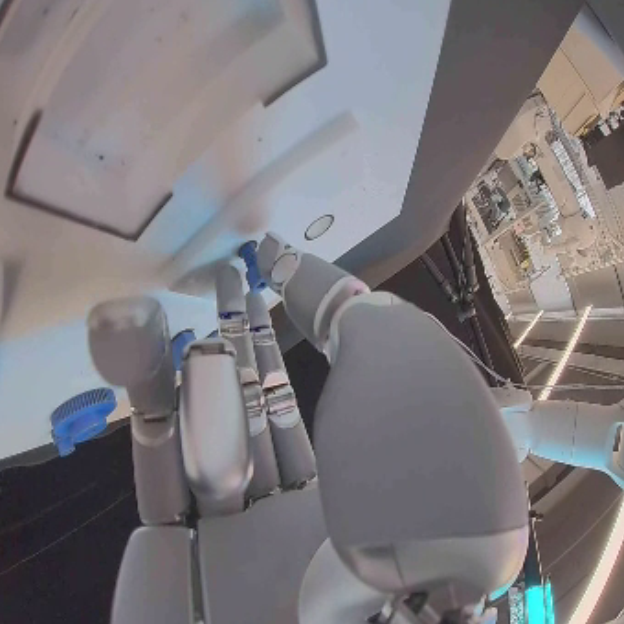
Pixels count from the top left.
From where the camera stands, is the spot at column 378, row 267 or the spot at column 439, row 129 closer? spot at column 439, row 129
What's the depth of the spot at column 323, row 175 in this frame (m)? Number only. 0.122
The spot at column 511, row 243: less than 6 m from camera? Answer yes or no. yes
how far between the spot at column 511, row 243 and the spot at column 323, row 175
Give it in m. Number only. 3.912
